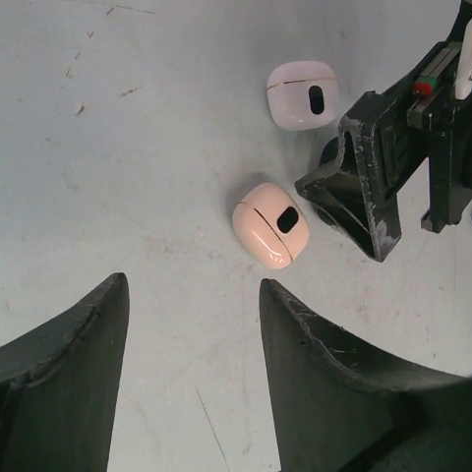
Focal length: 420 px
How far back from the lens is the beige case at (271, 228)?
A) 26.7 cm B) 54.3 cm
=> A
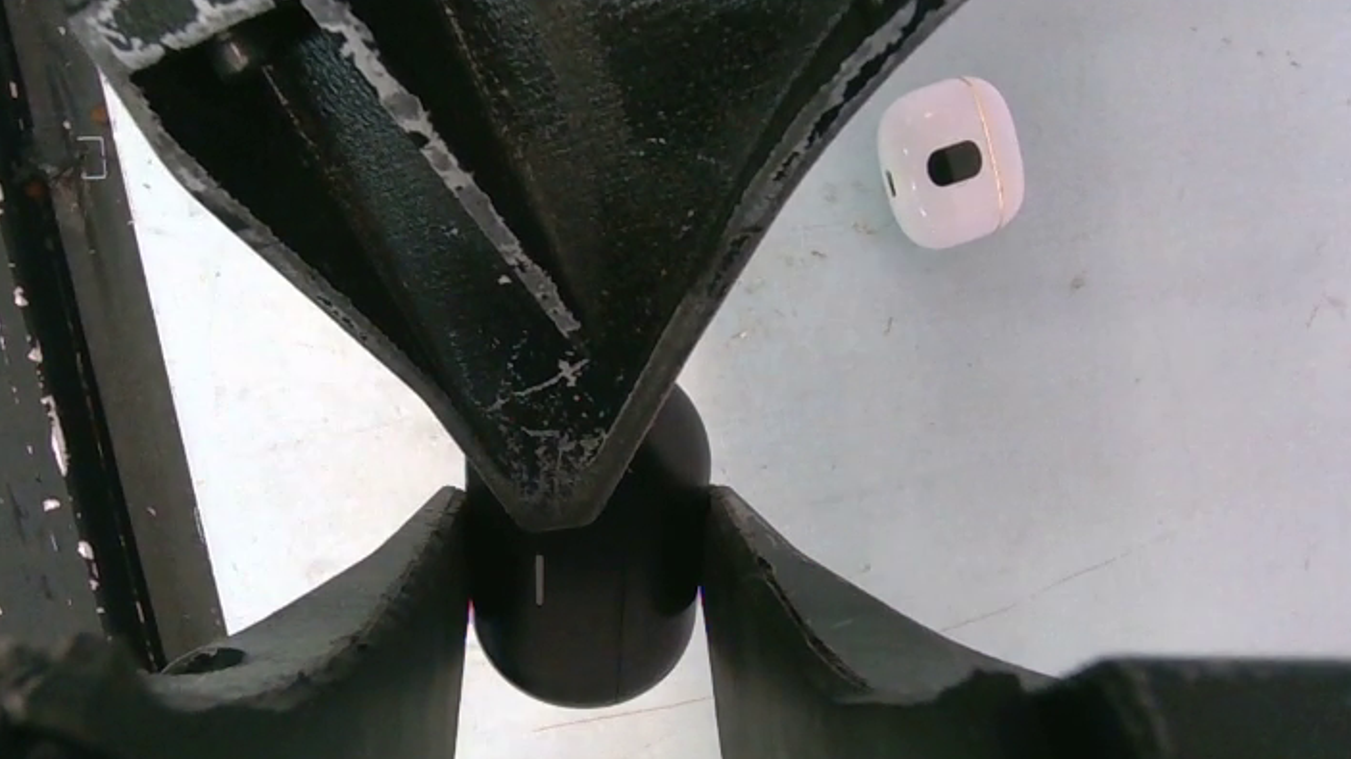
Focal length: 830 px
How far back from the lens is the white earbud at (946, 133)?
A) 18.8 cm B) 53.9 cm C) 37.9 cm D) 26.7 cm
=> D
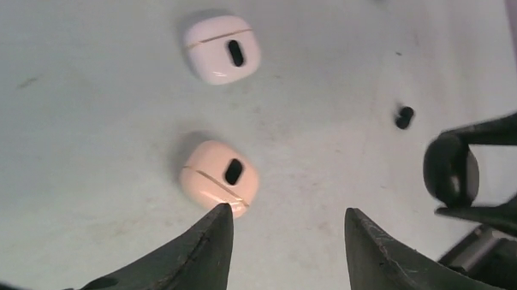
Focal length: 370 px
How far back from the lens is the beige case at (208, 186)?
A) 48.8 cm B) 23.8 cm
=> B
